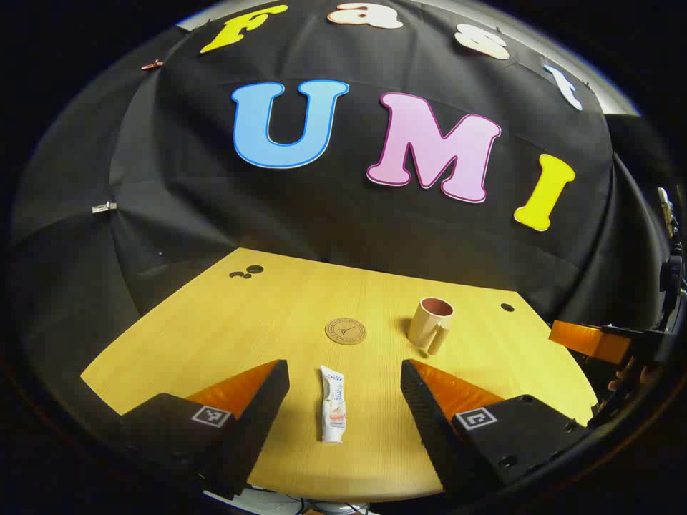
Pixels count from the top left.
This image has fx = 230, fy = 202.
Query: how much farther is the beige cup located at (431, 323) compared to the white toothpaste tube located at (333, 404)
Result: 15.0 cm.
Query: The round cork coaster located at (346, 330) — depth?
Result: 47.9 cm.
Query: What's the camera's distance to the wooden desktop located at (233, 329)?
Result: 42.1 cm.
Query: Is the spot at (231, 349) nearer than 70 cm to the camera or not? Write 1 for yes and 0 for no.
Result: 1
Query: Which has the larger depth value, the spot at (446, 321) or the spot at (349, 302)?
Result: The spot at (349, 302).
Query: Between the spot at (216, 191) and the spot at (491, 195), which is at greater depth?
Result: The spot at (216, 191).
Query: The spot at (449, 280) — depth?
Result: 74.7 cm.
